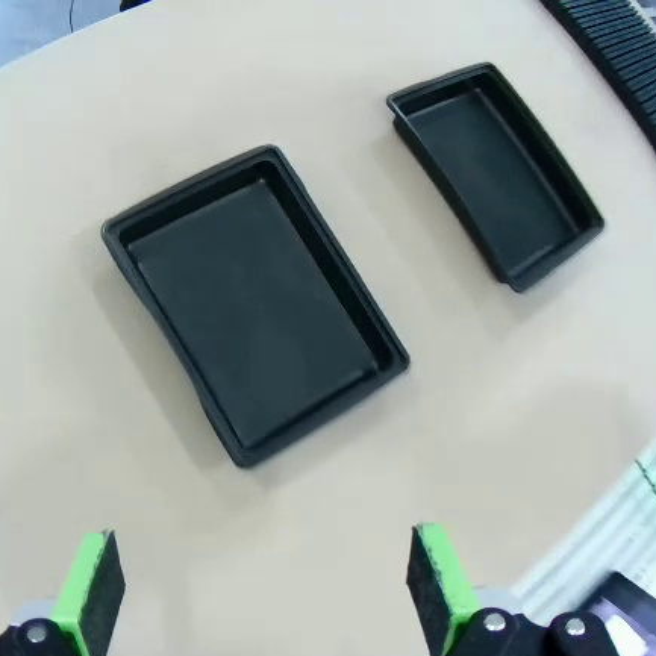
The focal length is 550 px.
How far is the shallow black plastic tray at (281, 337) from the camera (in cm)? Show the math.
True size ≈ 18.7 cm
Edge pixels: (186, 180), (327, 419)
Size in pixels = √((327 - 186)² + (419 - 180)²) = 277 px
Distance from the camera = focal length · true size / size in pixels = 550 · 18.7 / 277 = 37.1 cm
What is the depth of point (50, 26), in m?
1.291
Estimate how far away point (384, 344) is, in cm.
37.2
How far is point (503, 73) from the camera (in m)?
0.457
